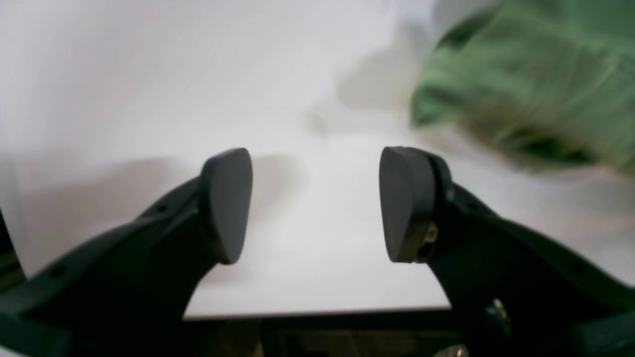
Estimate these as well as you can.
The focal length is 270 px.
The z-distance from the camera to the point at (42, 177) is 22.9 centimetres.
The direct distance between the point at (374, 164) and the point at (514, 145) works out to 7.4 centimetres.
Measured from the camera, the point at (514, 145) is 14.2 centimetres away.
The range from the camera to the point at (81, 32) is 18.8 centimetres.
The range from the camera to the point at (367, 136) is 16.0 centimetres.
